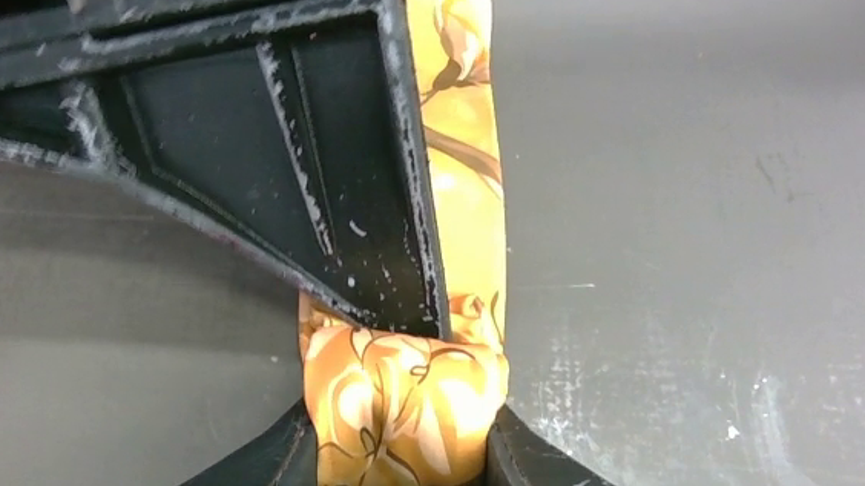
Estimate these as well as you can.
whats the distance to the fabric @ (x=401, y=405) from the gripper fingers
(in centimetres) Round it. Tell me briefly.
Measured from the fingertips, the fabric @ (x=401, y=405) is 3 cm away.
